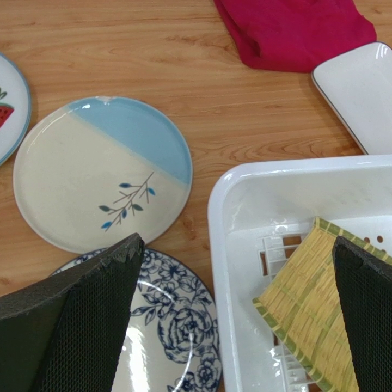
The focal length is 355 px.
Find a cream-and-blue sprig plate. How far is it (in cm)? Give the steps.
Pixel: (97, 176)
Edges: (13, 186), (191, 159)
Span in pixels = sqrt((191 - 13)^2 + (186 - 159)^2) = 180 px
True span ≈ 21.0 cm
Depth = focal length * true span / span in pixels = 355 * 21.0 / 180 = 41.4 cm
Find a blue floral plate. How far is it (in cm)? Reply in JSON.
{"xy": [172, 319], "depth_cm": 39.1}
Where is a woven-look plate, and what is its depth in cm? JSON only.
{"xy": [302, 302], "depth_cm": 38.7}
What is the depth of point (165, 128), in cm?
46.4
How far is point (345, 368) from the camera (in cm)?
37.6
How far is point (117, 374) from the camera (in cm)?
36.9
